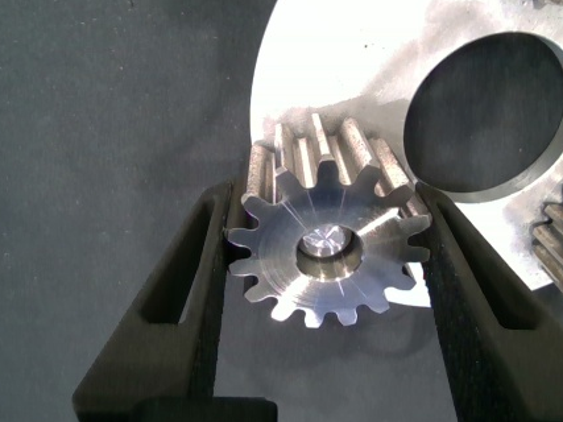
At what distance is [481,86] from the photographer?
5.00 inches

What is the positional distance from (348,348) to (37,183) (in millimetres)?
137

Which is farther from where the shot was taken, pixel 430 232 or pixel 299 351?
pixel 299 351

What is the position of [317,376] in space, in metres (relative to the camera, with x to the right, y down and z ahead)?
(0.016, 0.075, 0.193)

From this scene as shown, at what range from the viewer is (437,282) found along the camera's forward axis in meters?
0.100

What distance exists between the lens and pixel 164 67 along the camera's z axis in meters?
0.124

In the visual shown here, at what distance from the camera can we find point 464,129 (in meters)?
0.134

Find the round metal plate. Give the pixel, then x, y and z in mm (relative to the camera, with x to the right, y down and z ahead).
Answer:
(393, 53), at (29, -40, 109)

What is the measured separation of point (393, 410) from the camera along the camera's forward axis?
20.7 cm

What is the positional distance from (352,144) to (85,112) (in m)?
0.082

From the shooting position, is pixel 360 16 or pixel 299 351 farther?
pixel 299 351

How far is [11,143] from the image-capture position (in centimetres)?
13.4

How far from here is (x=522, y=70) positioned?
4.93 inches

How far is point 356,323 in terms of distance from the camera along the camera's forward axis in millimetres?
177

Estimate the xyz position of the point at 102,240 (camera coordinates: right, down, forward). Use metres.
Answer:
(-0.064, 0.011, 0.153)

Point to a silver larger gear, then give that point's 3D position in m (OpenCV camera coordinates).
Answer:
[323, 253], at (0.011, 0.011, 0.112)

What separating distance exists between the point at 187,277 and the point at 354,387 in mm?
137

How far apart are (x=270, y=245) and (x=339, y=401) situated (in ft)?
0.438

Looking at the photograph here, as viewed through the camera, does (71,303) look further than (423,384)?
No
